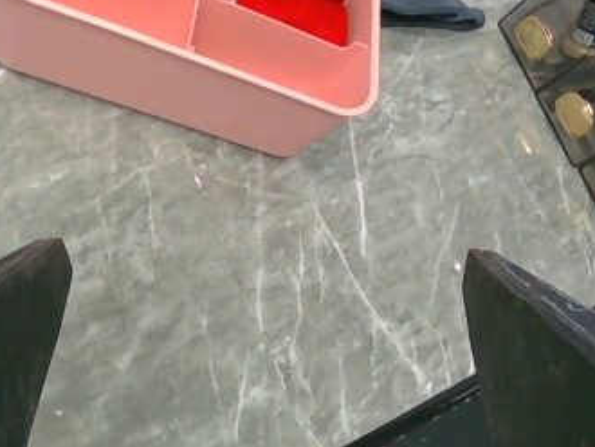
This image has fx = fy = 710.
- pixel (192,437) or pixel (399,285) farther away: pixel (399,285)
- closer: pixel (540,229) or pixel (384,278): pixel (384,278)
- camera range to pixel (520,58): 65.2 cm
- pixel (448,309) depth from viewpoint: 50.8 cm
